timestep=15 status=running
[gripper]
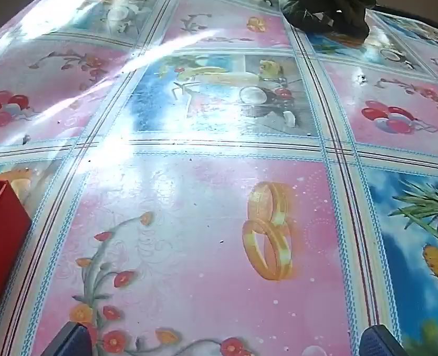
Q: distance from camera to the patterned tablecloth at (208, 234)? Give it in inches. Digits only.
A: 5.5
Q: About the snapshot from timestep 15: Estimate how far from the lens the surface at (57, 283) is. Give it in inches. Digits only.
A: 4.8
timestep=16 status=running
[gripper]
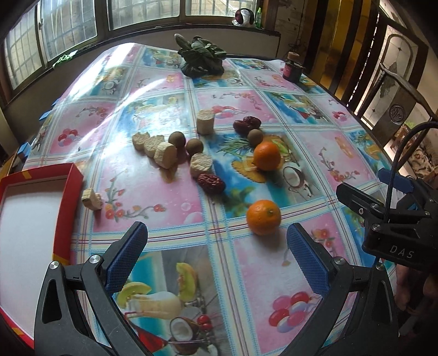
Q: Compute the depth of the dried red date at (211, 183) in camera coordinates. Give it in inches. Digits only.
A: 6.7
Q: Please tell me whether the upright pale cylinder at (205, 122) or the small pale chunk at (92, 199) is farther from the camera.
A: upright pale cylinder
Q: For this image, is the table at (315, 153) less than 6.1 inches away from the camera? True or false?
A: false
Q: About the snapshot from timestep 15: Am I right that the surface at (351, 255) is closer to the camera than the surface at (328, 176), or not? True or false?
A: true
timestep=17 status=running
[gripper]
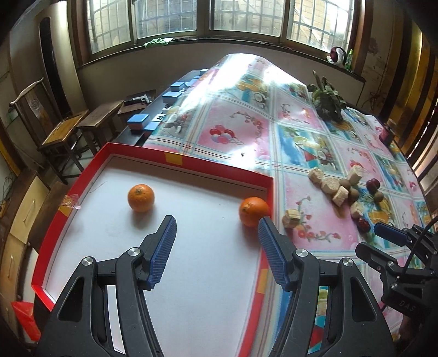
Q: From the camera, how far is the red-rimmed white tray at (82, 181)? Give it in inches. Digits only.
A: 7.4
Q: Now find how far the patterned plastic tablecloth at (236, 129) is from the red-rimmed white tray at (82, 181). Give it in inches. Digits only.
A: 10.9
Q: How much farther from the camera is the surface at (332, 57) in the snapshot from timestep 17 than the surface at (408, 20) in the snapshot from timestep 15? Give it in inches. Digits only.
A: 13.4
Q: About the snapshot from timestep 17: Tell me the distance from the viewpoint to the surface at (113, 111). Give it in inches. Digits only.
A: 39.2
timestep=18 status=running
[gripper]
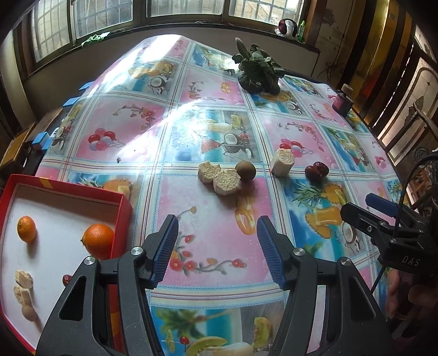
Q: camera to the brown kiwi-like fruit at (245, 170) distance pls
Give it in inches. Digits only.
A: 7.4
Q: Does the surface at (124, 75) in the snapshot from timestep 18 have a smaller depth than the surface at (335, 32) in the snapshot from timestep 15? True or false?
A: true
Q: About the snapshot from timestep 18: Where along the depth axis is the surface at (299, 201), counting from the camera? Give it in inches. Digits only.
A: 7.6
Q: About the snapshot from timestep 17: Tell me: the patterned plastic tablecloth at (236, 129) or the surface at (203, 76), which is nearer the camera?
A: patterned plastic tablecloth at (236, 129)
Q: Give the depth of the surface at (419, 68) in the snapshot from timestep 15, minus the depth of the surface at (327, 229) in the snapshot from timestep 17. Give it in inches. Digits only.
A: 4.0
